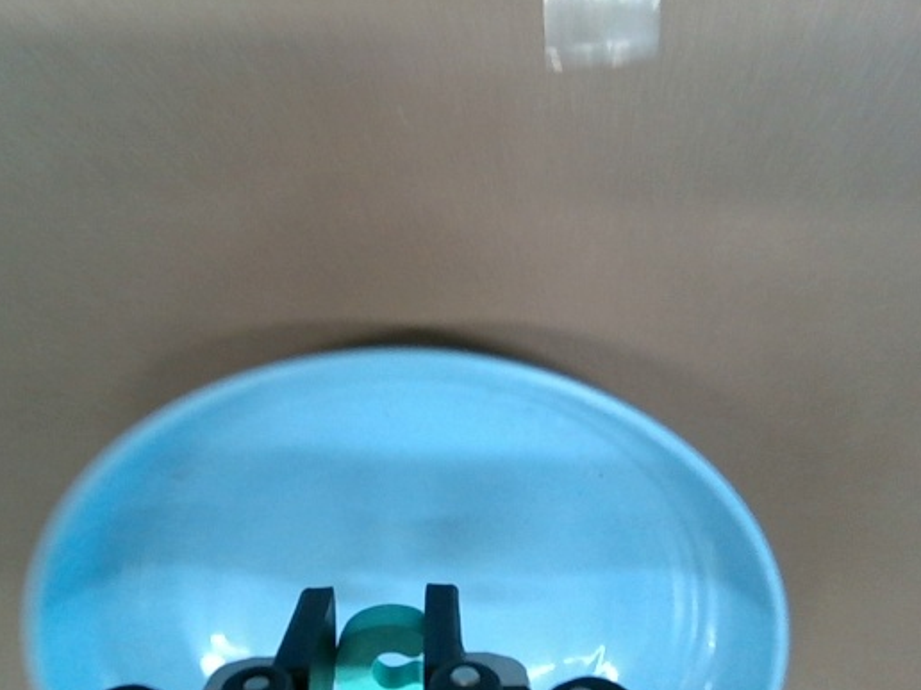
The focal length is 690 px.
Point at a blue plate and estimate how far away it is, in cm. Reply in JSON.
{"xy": [375, 475], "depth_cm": 18.0}
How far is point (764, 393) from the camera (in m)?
0.18
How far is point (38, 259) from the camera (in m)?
0.16
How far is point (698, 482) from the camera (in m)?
0.17
